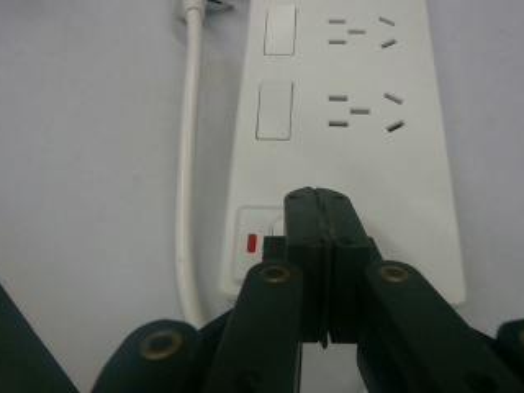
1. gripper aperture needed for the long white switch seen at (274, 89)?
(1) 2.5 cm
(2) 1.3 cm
(2) 1.3 cm
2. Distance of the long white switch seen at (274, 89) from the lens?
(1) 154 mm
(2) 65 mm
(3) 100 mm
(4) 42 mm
(1) 154 mm
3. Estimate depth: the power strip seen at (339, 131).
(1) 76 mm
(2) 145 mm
(2) 145 mm
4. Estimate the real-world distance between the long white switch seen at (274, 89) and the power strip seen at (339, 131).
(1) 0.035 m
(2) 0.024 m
(1) 0.035 m
